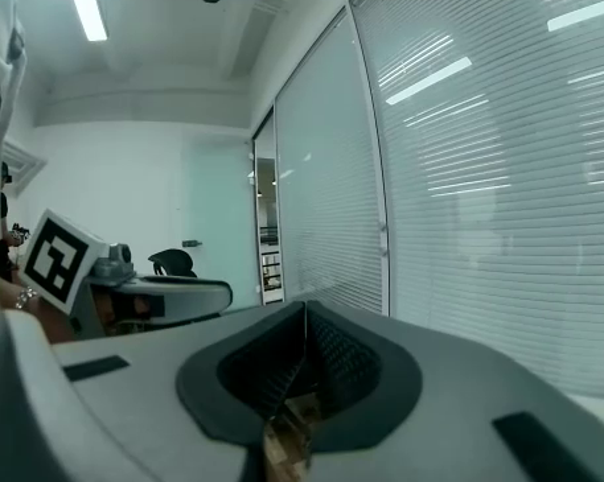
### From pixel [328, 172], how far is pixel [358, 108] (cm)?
35.8 cm

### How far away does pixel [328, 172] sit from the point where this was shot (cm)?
99.4 cm

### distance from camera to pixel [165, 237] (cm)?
211.9 cm

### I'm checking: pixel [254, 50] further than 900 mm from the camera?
Yes

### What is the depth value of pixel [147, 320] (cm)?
15.3 cm

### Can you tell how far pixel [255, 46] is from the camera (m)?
1.811 m

